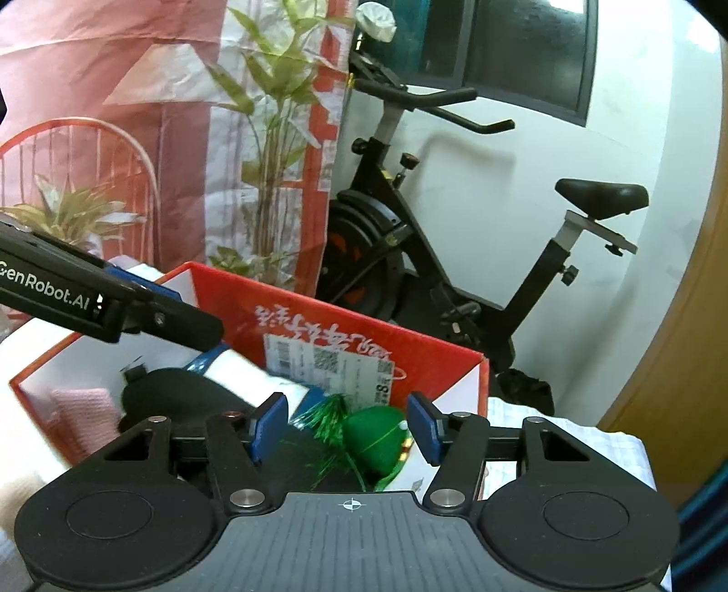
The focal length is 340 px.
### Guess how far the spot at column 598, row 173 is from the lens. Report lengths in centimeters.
about 76.2 centimeters

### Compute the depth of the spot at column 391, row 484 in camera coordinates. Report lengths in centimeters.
about 24.1 centimeters

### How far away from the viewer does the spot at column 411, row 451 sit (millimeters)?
about 260 millimeters

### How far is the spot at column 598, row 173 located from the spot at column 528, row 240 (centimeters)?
about 33.7 centimeters

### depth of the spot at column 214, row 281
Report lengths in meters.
about 0.322 meters

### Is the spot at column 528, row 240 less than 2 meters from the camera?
yes

